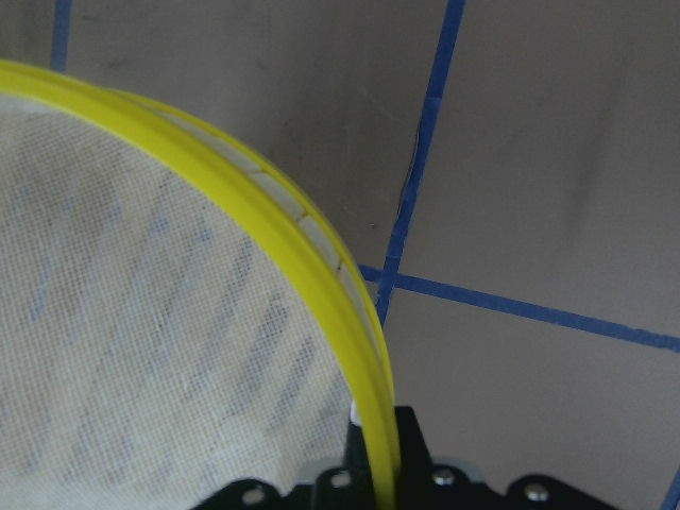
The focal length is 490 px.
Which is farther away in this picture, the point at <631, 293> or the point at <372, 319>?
point at <631, 293>

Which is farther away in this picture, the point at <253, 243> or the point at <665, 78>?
point at <665, 78>

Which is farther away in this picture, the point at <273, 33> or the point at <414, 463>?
point at <273, 33>

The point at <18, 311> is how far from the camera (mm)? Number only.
148

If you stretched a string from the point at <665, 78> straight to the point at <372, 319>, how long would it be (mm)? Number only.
259

